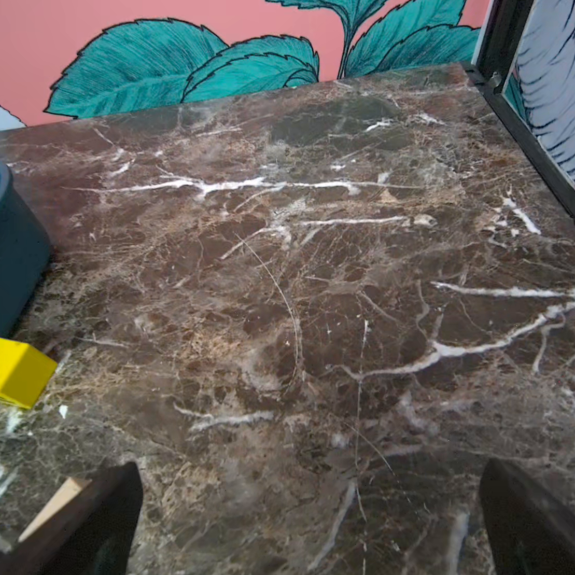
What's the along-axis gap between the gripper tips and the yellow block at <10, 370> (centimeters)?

9.5 centimetres

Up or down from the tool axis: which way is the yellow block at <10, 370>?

down

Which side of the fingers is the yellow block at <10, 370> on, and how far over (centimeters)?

17.0 centimetres left

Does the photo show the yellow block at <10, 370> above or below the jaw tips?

above

